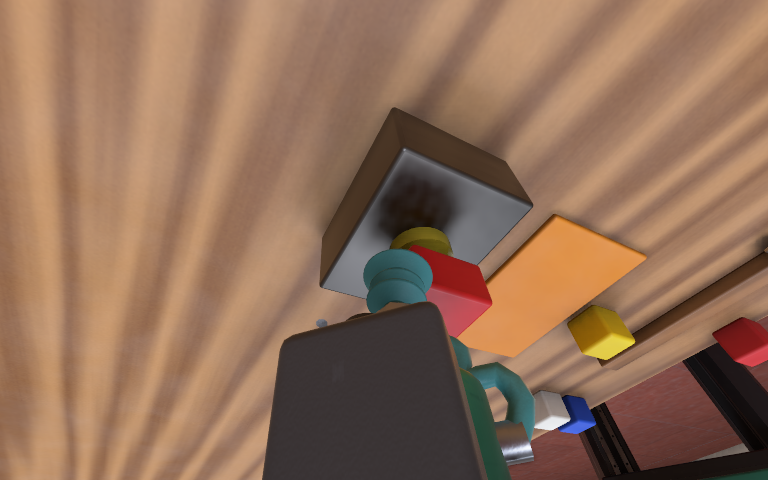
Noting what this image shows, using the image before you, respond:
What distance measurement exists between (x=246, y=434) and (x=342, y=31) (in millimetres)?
420

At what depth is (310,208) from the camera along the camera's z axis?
0.20 metres

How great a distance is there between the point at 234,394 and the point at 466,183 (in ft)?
1.01

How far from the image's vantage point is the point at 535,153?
0.630 ft

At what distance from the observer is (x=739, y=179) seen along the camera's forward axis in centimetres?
21.6

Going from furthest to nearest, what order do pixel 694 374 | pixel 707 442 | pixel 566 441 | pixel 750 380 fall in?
pixel 707 442 → pixel 566 441 → pixel 694 374 → pixel 750 380

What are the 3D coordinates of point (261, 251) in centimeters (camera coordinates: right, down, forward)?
(-7.5, 0.7, 22.2)

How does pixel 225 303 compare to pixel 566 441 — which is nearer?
pixel 225 303

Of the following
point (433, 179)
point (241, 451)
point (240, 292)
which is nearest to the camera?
point (433, 179)

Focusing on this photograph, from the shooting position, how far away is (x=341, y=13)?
5.59 inches

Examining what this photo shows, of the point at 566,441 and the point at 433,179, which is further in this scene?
the point at 566,441

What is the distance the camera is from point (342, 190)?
0.648ft

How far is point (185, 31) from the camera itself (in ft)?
0.47

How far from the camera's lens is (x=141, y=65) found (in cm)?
14.8

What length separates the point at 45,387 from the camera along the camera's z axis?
0.30m

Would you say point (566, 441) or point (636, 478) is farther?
point (566, 441)

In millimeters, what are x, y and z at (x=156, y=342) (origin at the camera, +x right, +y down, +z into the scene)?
(-173, 78, 276)

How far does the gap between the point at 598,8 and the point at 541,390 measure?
1.178ft

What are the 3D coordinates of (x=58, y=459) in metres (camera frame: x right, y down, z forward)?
(-0.365, 0.246, 0.408)

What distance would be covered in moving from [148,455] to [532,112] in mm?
526

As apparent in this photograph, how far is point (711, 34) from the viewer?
0.521ft

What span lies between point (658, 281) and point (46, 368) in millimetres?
481

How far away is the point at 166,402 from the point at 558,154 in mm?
385
